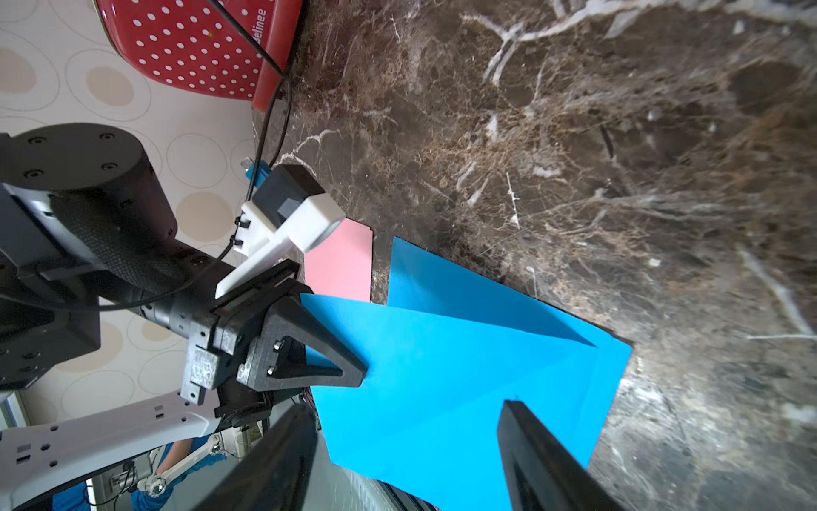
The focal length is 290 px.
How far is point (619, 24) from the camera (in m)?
0.135
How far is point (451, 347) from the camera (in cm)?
17.1
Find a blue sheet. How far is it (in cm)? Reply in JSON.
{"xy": [464, 345], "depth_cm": 16.9}
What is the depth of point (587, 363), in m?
0.158
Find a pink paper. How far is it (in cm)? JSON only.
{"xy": [336, 263], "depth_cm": 38.0}
